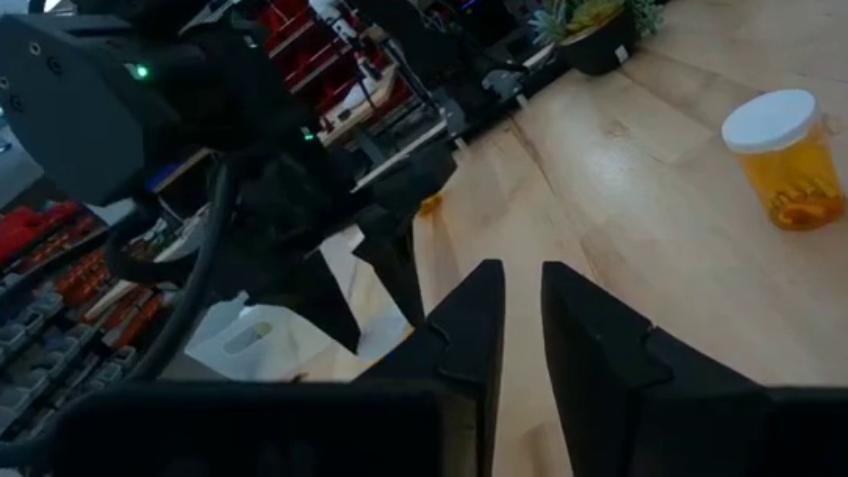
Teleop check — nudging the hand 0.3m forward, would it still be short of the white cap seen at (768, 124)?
no
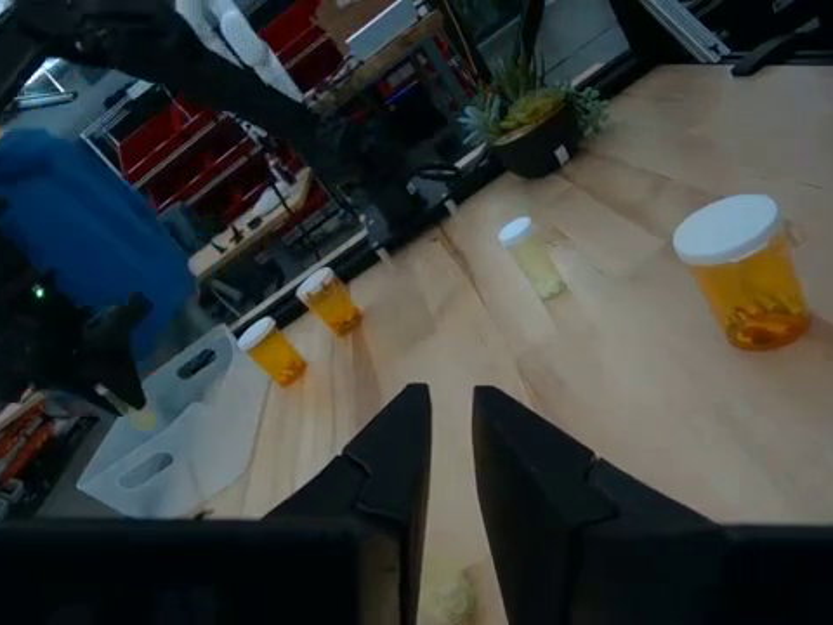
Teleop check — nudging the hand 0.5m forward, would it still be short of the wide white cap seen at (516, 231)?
no
